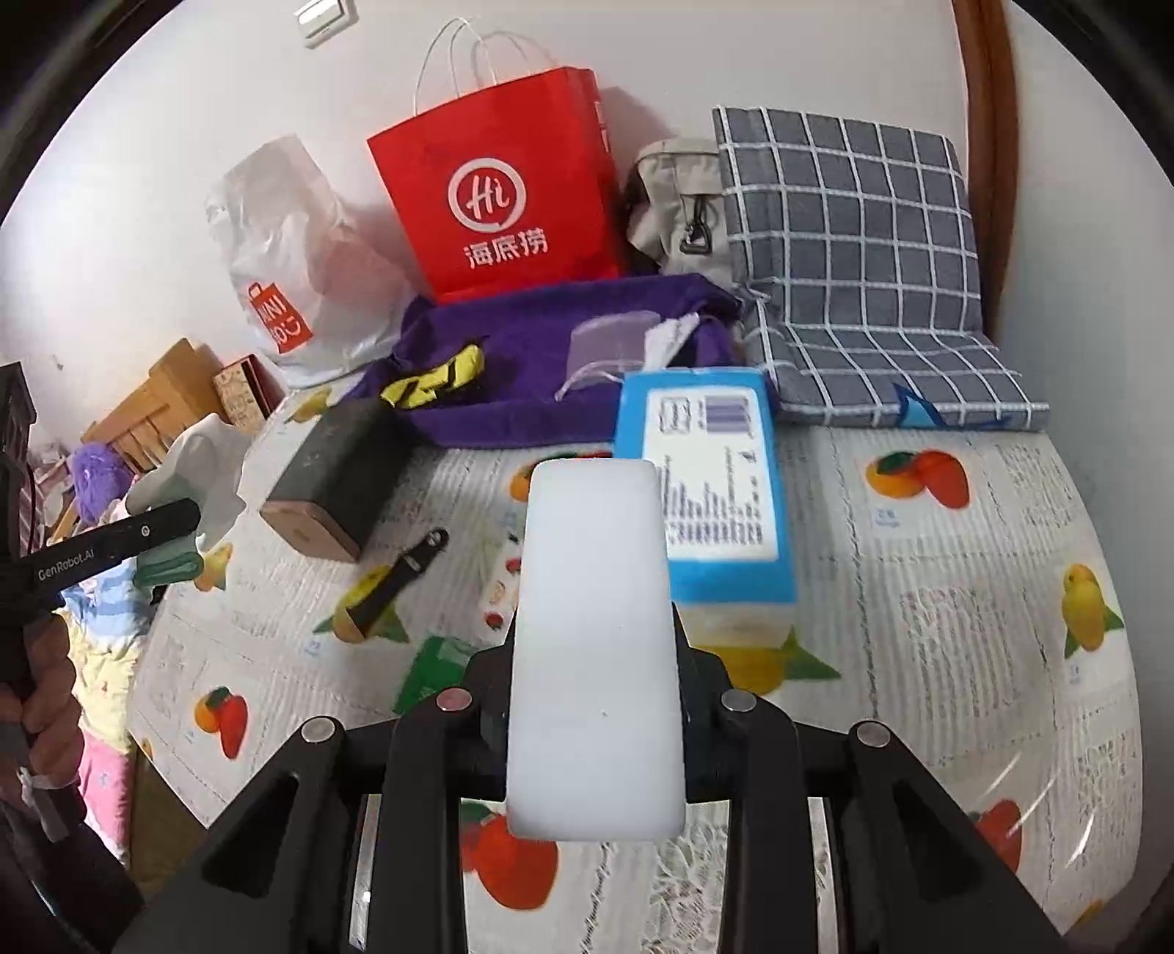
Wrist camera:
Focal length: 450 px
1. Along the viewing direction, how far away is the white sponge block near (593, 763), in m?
0.067 m.
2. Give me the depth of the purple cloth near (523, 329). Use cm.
46.4 cm.
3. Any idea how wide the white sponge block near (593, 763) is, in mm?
31 mm.
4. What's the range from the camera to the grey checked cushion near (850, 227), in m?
0.299 m.
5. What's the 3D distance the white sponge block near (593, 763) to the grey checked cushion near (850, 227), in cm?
43.0 cm.
